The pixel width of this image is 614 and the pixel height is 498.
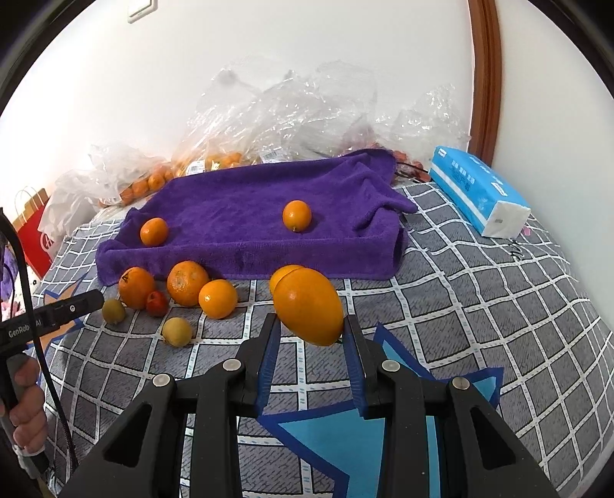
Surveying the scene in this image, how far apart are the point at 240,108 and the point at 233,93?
0.04m

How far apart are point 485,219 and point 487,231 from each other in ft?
0.05

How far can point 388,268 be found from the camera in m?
0.20

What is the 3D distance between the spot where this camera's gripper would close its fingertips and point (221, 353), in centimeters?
8.3

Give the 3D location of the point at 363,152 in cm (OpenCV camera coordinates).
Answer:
(8.5, -17.9, 35.2)

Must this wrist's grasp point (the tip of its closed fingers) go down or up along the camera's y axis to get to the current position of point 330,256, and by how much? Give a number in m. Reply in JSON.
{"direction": "up", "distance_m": 0.041}

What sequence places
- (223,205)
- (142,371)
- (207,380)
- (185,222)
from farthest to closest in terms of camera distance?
(223,205) → (185,222) → (142,371) → (207,380)

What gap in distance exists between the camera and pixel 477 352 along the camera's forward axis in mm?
131

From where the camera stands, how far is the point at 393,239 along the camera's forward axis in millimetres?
196

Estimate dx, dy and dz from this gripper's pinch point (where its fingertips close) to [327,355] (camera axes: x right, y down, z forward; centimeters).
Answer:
(1.0, 3.0, 2.7)

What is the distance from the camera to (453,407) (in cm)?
5.2

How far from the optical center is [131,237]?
25.0 centimetres

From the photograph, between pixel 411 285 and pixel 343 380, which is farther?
pixel 411 285

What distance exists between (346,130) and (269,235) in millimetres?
221

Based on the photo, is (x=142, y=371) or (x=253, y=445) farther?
(x=142, y=371)

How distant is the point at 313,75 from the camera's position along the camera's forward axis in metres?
0.23

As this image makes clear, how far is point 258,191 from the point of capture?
0.35m

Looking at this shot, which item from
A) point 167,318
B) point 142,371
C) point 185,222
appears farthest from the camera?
point 185,222

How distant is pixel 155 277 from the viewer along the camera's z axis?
21.8cm

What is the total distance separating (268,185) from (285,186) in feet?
0.09

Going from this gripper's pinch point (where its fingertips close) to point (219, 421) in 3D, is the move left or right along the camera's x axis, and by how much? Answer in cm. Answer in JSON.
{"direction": "left", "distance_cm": 2.5}

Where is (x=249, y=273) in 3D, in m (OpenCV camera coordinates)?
(-0.057, 0.012, 0.212)

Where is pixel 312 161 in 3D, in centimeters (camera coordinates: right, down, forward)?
(0.2, -15.5, 34.4)

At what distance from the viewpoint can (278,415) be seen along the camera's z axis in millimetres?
122

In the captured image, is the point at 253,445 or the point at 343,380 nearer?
the point at 253,445

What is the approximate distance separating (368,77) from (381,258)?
0.837 feet

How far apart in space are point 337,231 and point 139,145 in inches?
22.33
